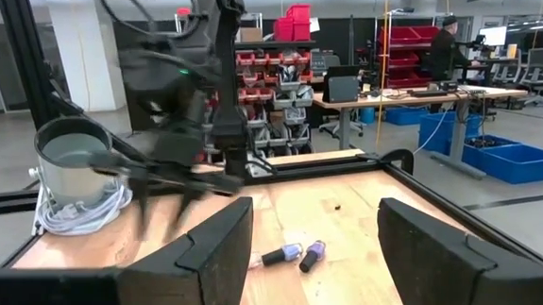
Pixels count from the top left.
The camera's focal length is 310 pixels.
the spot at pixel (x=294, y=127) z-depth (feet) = 8
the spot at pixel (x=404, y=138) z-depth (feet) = 12
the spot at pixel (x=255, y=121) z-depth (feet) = 7
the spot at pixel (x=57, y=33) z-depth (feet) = 15
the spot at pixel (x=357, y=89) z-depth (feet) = 7
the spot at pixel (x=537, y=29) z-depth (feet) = 16
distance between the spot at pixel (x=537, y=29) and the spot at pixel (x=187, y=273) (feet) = 22
